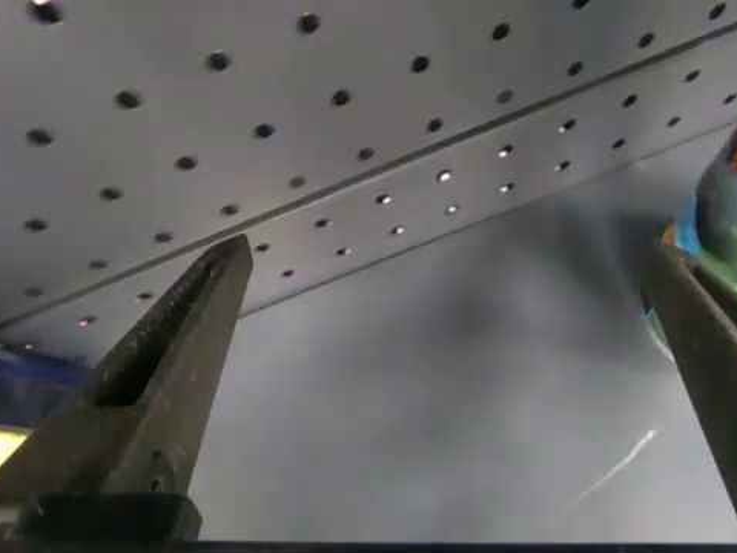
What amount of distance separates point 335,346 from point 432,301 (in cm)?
4.1

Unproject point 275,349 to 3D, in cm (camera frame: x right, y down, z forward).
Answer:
(-3.6, 2.9, 20.1)

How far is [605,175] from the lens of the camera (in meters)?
0.197

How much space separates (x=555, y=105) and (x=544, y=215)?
5.1 centimetres

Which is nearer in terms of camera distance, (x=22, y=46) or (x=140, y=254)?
(x=22, y=46)

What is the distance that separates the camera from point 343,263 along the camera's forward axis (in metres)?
0.201

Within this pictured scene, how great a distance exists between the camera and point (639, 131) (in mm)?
180

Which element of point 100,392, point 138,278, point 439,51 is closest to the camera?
point 100,392

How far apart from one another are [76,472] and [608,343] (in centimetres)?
16.2

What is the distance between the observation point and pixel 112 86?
115 millimetres

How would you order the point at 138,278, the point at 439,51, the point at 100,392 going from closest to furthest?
the point at 100,392 < the point at 439,51 < the point at 138,278

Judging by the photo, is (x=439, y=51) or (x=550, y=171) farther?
(x=550, y=171)

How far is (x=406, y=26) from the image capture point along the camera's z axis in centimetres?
12.1

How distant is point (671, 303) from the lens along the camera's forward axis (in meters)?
0.107

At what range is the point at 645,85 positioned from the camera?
6.37 inches

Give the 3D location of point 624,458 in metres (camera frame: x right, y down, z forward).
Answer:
(0.083, 0.059, 0.156)

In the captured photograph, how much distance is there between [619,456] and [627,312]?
5.1 centimetres

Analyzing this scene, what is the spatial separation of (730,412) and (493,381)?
0.308ft

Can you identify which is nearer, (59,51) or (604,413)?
(59,51)

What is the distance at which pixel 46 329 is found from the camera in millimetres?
189

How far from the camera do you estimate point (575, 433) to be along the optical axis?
162mm

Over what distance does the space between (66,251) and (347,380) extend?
0.100m

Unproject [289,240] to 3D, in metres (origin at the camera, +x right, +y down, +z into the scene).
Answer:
(-0.028, -0.013, 0.182)
